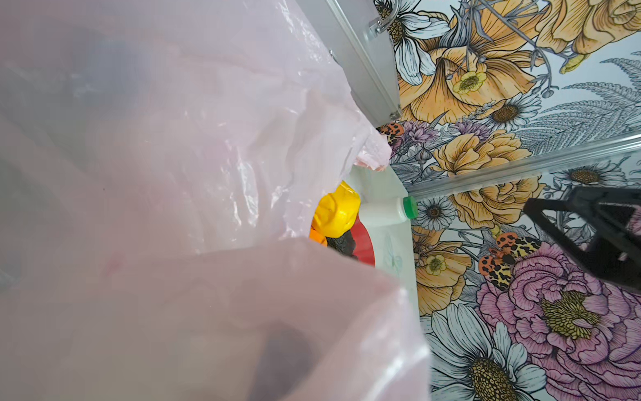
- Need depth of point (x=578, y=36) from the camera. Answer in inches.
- Roughly 23 inches
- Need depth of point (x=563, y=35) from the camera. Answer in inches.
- Roughly 23 inches
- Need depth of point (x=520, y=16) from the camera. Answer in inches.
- Roughly 22 inches
